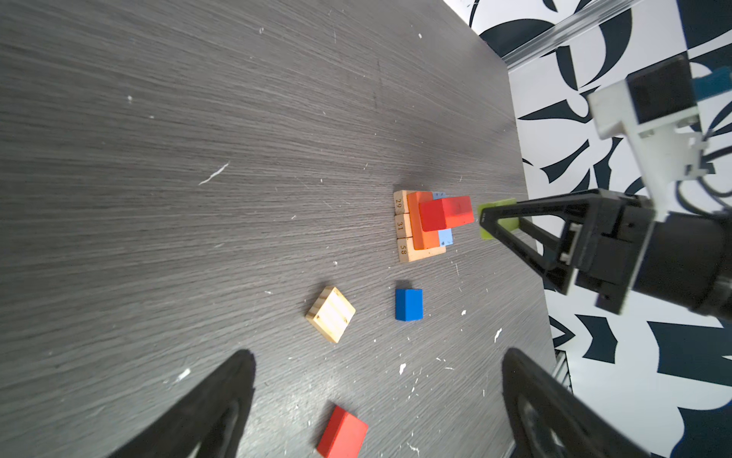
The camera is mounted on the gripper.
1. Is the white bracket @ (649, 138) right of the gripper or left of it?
right
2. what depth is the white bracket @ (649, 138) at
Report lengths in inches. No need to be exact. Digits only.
6
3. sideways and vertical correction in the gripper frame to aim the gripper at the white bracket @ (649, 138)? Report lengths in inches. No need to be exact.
right by 7, then up by 2
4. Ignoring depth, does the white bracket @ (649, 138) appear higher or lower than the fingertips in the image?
higher
